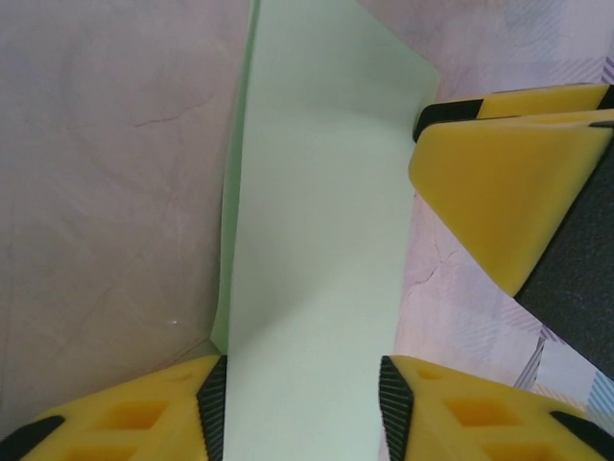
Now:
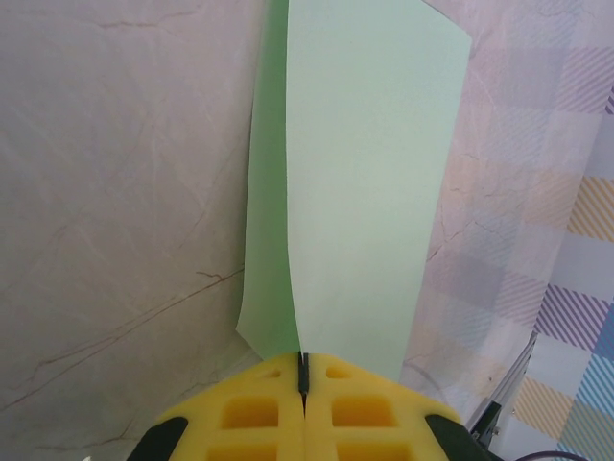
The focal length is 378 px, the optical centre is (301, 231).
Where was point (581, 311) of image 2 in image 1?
hidden
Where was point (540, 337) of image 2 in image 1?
[547, 343]
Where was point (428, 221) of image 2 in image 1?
[425, 243]
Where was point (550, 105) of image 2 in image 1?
hidden
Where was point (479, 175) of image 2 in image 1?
hidden
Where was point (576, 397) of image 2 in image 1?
[588, 402]
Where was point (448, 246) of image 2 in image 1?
[446, 264]
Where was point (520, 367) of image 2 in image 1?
[530, 374]
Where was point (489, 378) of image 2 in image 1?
hidden
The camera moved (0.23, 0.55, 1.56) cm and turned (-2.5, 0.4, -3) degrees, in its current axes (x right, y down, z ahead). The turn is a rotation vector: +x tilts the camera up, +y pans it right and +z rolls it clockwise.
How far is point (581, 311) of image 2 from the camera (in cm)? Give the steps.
In image 1: hidden, so can't triangulate
Depth: about 58.3 cm
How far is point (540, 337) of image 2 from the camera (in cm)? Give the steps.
In image 1: (547, 343)
Lens distortion: small
With the camera's turn undone = (547, 343) rotated by (2.5, -0.4, 3) degrees = (535, 337)
Shift in x = 535 - 540 = -5 px, too small to triangulate
Depth: about 62.7 cm
